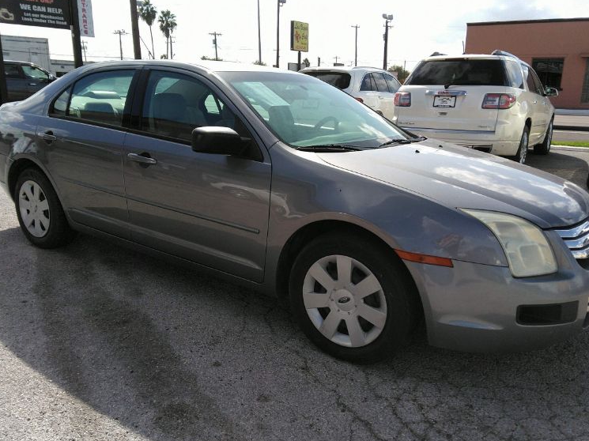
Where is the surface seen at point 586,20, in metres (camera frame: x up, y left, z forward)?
(12.59, -18.33, 31.96)

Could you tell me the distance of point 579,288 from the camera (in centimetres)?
233

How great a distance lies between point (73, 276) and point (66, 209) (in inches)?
21.5

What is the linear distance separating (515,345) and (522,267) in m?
0.38

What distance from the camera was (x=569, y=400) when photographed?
94.7 inches

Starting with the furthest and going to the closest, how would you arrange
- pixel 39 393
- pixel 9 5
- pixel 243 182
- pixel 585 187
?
pixel 9 5 > pixel 585 187 > pixel 243 182 > pixel 39 393

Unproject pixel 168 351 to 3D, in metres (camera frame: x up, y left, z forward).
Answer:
(-0.72, 0.69, 2.84)

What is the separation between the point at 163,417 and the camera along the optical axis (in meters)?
2.29

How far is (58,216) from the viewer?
164 inches

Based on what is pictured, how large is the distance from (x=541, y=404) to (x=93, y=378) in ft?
7.06

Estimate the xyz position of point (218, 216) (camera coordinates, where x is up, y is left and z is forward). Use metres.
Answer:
(0.03, 0.44, 3.02)

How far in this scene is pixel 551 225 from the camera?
2375 mm

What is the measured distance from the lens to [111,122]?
3.65m

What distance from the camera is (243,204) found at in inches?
114

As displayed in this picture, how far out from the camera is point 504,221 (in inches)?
91.2

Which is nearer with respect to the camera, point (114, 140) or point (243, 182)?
point (243, 182)

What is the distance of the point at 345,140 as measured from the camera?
320 cm

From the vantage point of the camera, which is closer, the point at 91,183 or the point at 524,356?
the point at 524,356

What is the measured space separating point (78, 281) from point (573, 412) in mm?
3203

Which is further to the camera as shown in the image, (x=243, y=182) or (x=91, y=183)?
(x=91, y=183)

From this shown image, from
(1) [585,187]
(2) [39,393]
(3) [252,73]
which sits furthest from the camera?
(1) [585,187]

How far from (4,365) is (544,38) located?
123ft

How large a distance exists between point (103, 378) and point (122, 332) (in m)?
0.48
